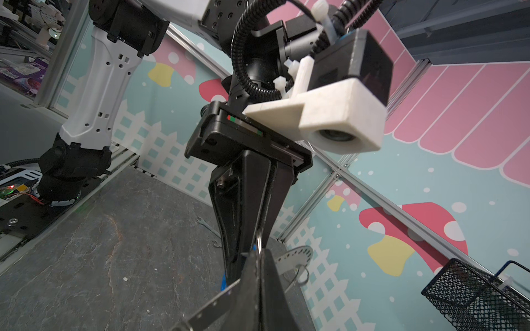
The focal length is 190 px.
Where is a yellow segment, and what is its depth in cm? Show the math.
Position in the image: (391, 252)
Edges: (380, 267), (397, 238)
Apparent size = √((397 − 380)² + (267 − 238)²) = 34 px
Actual size ≈ 9.6 cm
Depth = focal length × actual size / apparent size = 190 × 9.6 / 34 = 53.6 cm
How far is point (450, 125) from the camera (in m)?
0.59
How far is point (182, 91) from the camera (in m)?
0.65
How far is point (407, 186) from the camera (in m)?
0.60
